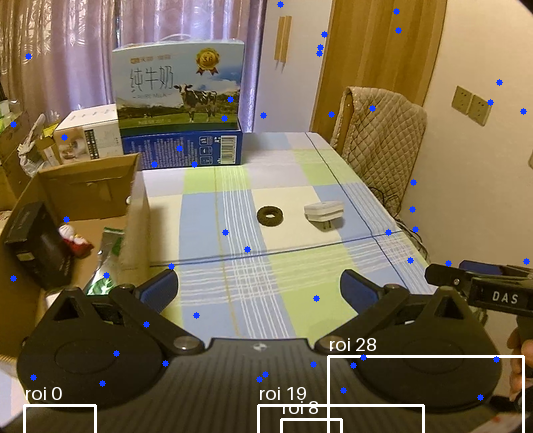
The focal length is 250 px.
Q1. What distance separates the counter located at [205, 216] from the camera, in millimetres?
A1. approx. 459mm

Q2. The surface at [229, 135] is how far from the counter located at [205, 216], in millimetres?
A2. approx. 204mm

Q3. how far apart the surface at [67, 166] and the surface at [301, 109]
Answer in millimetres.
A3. approx. 777mm

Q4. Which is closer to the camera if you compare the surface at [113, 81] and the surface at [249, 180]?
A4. the surface at [113, 81]

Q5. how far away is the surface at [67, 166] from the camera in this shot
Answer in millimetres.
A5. approx. 327mm

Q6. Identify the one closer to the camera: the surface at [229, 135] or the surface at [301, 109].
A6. the surface at [229, 135]

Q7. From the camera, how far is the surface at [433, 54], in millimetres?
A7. approx. 648mm

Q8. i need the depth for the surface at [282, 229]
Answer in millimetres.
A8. approx. 457mm

